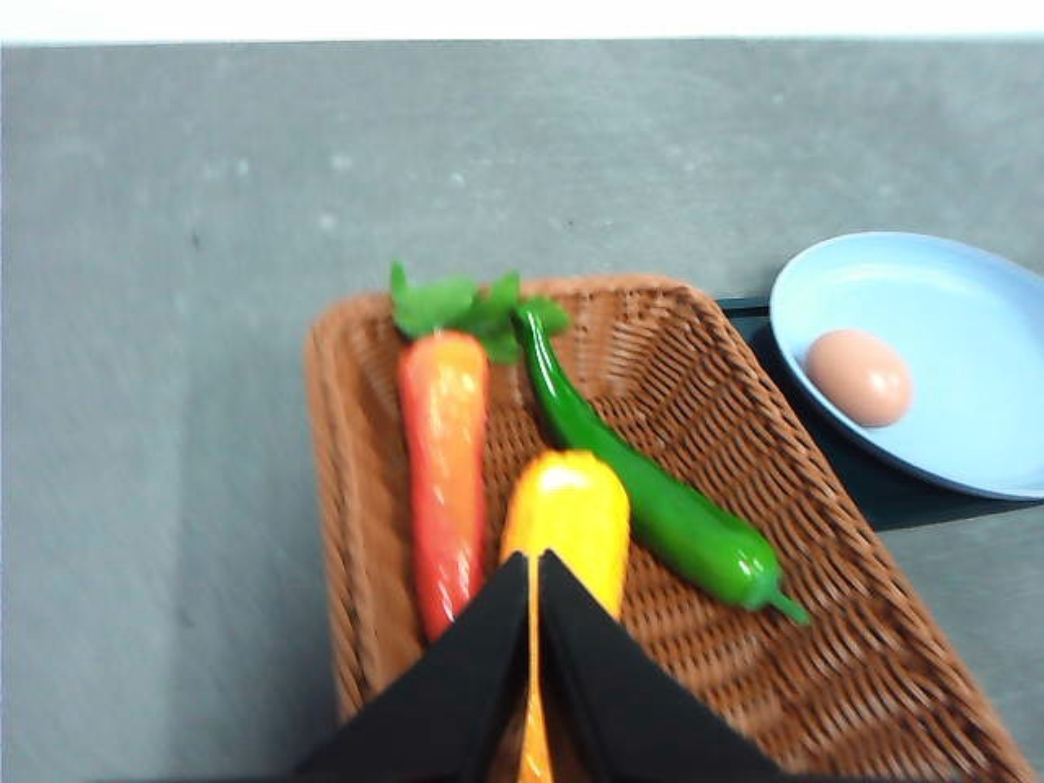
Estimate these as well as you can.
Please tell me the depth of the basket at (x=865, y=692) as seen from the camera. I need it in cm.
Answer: around 26.6 centimetres
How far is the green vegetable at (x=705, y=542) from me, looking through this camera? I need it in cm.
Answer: around 29.6 centimetres
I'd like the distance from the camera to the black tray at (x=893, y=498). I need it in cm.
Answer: around 37.7 centimetres
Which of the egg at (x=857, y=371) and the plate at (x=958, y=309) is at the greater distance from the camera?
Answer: the plate
